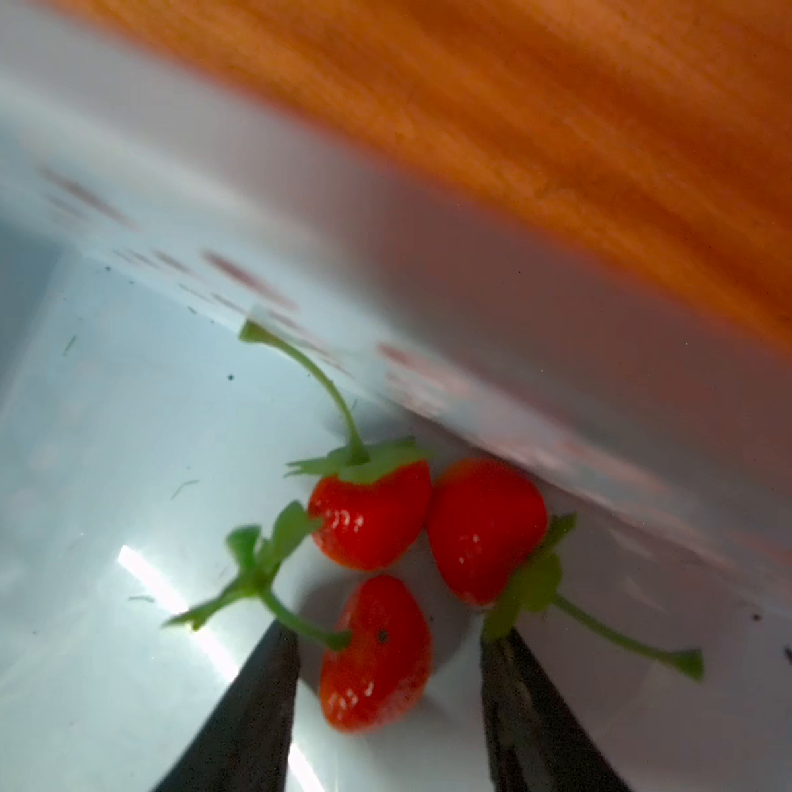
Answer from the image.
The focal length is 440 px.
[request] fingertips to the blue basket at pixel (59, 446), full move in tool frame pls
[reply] Left: 8.2 centimetres; up: 2.9 centimetres; forward: 2.7 centimetres
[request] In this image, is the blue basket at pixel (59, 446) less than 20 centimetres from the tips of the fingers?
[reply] Yes
